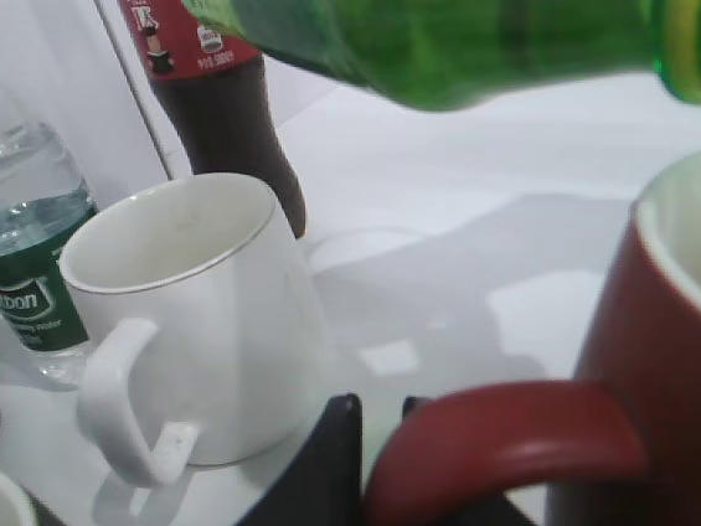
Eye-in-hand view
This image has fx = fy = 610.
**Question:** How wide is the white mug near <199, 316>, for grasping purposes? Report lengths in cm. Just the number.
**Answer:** 8.4

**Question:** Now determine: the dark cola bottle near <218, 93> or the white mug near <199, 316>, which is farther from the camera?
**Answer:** dark cola bottle

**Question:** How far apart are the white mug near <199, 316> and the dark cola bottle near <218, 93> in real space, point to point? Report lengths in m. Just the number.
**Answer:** 0.134

